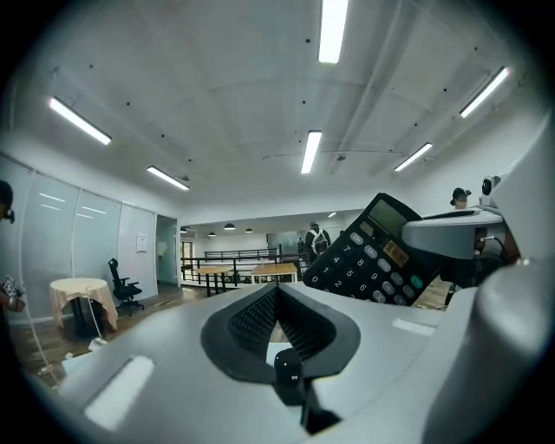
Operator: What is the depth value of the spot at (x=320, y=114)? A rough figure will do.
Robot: about 205 cm
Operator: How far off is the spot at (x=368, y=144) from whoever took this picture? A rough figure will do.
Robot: about 257 cm
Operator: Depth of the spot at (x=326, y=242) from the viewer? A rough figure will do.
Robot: about 259 cm
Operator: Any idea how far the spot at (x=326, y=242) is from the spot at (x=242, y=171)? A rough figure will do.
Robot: about 309 cm
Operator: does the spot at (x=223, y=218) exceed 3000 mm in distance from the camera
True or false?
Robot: true
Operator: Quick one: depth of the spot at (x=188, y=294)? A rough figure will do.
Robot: about 289 cm
